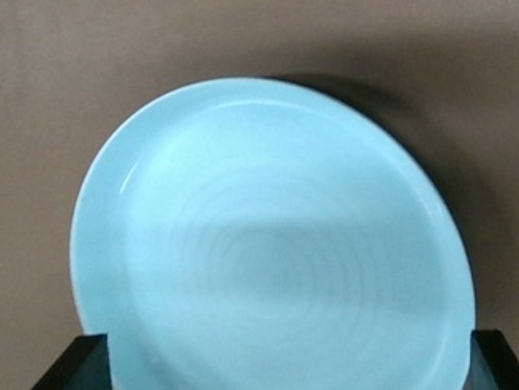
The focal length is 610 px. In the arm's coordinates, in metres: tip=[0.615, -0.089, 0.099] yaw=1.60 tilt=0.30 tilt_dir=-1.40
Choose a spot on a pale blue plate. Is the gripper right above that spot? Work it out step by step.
Pale blue plate: pixel (268, 261)
Going straight down, the gripper lands at: (373, 225)
Error right in the picture ≈ -0.050 m
Error up in the picture ≈ -0.023 m
Picture right, in the arm's axes = (cos(yaw), sin(yaw)) = (cos(1.60), sin(1.60)) = (-0.029, 1.000)
Picture up, in the arm's axes = (-sin(yaw), cos(yaw)) = (-1.000, -0.029)
Move = error right × picture right + error up × picture up = -0.050 × (-0.029, 1.000) + (-0.023) × (-1.000, -0.029) = (0.024, -0.049) m
New position = tip + move = (0.615, -0.089) + (0.024, -0.049) = (0.639, -0.138) m
Length of the move = √(0.024² + (-0.049)²) = 0.055 m
Lined up (within 0.02 m)? 0.055 ≥ 0.02, so no
